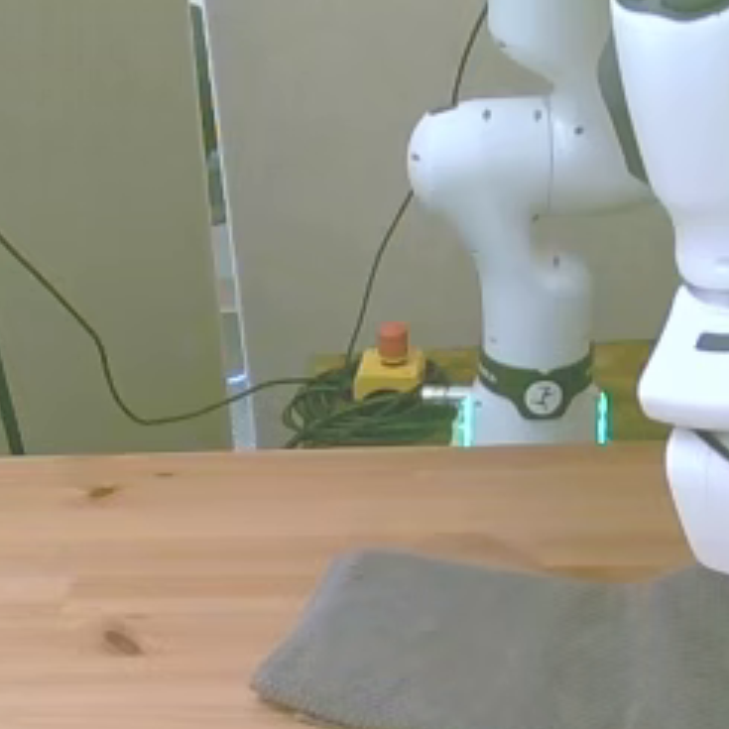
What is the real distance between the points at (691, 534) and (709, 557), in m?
0.01
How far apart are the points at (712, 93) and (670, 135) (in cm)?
2.4
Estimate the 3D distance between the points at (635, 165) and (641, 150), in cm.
5.1
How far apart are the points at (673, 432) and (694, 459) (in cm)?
1.7
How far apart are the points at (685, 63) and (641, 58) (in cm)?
1.9
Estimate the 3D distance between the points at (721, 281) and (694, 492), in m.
0.09
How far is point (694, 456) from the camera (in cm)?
51.8
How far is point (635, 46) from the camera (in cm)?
46.2
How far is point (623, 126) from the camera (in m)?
0.54
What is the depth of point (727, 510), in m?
0.52
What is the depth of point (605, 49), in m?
0.55
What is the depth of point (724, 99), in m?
0.45
